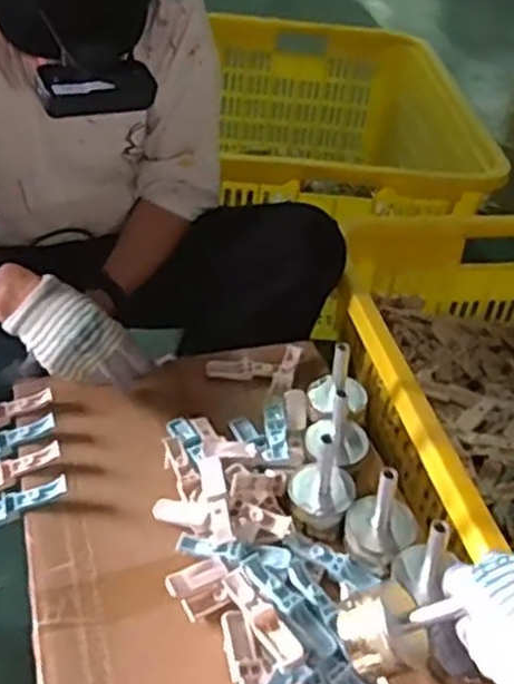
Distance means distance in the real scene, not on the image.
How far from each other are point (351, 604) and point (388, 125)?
4.954ft

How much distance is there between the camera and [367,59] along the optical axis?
1.88 metres

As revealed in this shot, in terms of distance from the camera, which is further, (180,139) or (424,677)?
(180,139)

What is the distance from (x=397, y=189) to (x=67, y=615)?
836 millimetres

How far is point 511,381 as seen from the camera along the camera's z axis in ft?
3.72

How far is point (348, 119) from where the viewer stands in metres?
1.97

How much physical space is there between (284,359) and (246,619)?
0.31 m

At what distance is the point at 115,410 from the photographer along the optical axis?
838mm

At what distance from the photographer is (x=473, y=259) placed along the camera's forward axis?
1177mm

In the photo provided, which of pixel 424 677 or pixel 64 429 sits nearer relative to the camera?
pixel 424 677

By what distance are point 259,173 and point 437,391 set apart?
1.527 ft

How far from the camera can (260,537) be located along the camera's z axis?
0.72 meters

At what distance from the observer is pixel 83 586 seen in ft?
2.25

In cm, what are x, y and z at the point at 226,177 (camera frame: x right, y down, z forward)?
(-4.9, -26.7, 128.2)

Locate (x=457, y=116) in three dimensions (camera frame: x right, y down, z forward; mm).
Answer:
(388, -437, 1519)

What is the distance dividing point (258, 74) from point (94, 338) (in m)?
1.34

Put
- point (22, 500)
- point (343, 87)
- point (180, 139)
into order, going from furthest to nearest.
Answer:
point (343, 87) → point (180, 139) → point (22, 500)

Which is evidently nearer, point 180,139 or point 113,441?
point 113,441

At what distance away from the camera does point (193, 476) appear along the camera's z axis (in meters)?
0.77

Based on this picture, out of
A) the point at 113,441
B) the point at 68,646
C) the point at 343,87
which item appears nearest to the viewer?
the point at 68,646

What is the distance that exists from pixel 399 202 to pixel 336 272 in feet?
1.14

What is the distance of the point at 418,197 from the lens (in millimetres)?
1254

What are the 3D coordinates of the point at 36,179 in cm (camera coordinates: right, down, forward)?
(-26.4, -19.4, 94.4)
